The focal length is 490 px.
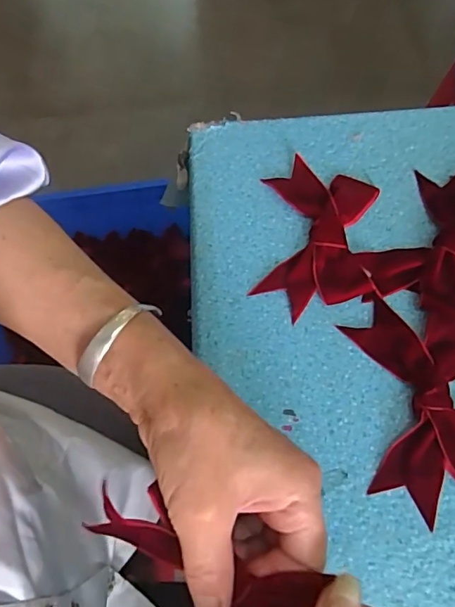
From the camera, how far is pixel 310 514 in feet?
0.762

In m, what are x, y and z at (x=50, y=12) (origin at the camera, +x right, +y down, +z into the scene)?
(-0.663, -1.097, 1.789)

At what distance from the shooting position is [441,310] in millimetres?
358

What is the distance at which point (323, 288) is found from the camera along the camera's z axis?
373 mm

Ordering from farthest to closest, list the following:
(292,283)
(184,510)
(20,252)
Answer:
(292,283) → (20,252) → (184,510)

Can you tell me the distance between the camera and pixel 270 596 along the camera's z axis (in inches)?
9.04

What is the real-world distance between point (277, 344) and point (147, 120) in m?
1.302

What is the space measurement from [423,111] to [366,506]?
35.1 cm

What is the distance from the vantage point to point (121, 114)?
4.888 ft

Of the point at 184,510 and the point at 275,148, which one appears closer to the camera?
the point at 184,510

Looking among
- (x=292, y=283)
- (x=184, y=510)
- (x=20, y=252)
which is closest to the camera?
(x=184, y=510)

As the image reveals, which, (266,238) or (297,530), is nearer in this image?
(297,530)

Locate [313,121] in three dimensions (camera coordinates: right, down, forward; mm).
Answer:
(81, -171, 447)

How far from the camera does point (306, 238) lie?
39.6cm

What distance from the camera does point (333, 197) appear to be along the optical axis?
40.2 cm

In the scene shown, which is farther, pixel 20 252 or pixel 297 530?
pixel 20 252

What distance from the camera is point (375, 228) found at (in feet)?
1.306

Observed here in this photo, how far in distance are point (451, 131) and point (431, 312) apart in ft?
0.608

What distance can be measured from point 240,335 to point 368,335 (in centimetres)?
9.5

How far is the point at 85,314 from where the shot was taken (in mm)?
264

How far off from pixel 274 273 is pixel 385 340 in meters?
0.097

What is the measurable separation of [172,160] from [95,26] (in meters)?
0.627

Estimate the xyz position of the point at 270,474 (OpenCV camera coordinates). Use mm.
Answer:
(20, 80, 231)
